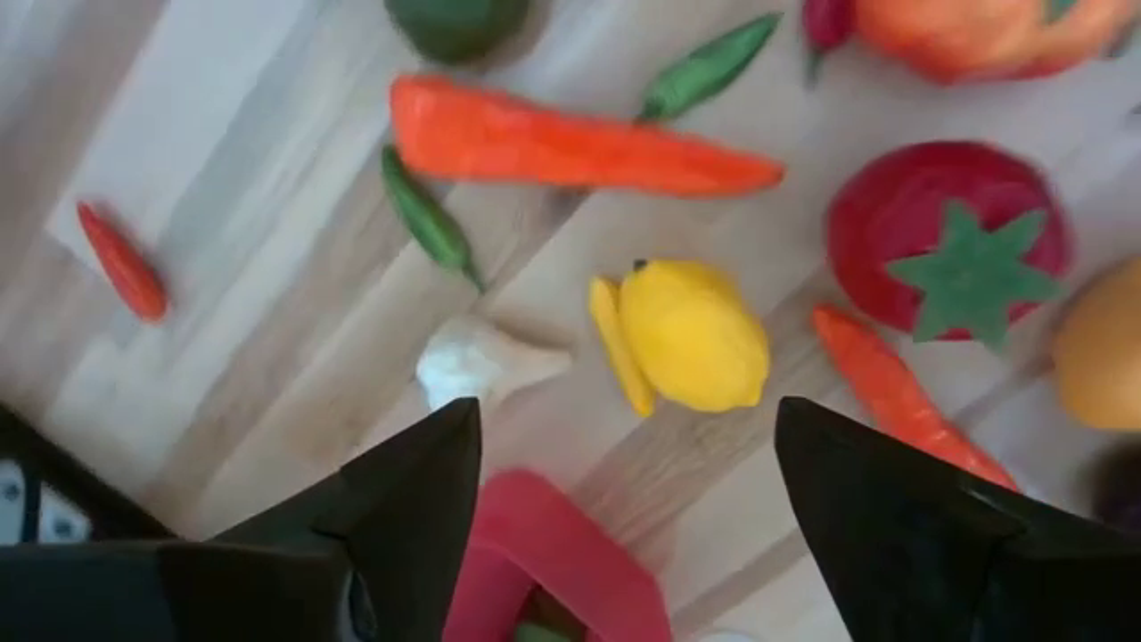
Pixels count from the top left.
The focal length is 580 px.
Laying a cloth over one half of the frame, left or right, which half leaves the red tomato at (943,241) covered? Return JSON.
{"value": "right"}
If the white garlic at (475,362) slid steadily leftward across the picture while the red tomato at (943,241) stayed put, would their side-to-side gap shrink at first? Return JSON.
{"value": "no"}
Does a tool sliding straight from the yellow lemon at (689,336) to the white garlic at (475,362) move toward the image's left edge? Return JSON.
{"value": "yes"}
